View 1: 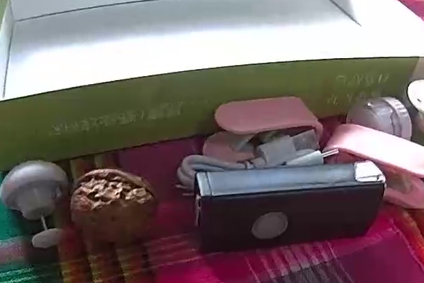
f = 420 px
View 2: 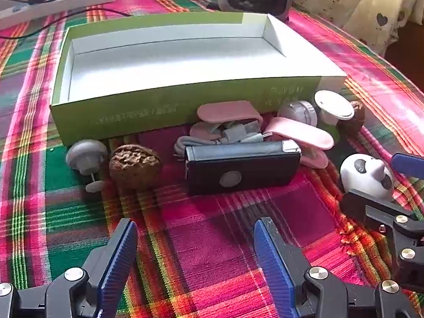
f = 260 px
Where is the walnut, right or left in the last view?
left
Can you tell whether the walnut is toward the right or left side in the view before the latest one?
left
